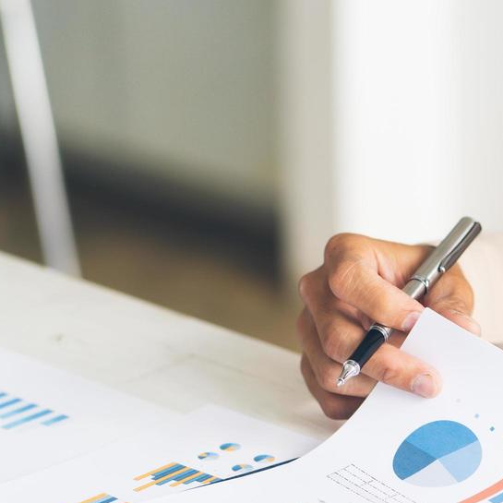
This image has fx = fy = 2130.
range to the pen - 117.0 centimetres
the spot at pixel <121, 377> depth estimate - 120.1 centimetres
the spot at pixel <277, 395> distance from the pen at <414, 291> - 9.7 centimetres
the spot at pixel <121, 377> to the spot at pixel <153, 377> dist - 1.8 centimetres
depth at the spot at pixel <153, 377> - 120.2 centimetres
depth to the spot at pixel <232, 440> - 111.3 centimetres
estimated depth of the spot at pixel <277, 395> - 118.4 centimetres
